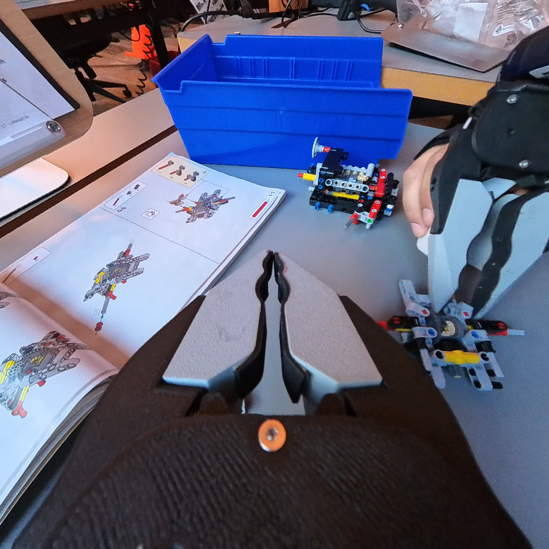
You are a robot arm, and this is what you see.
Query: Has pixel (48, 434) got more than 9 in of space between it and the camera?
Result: no
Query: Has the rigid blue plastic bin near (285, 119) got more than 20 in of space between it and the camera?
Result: no
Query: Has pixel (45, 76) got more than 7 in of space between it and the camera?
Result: yes
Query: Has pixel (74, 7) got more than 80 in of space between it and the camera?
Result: no
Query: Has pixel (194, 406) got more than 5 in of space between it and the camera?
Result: no
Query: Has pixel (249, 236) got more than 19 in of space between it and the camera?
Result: no
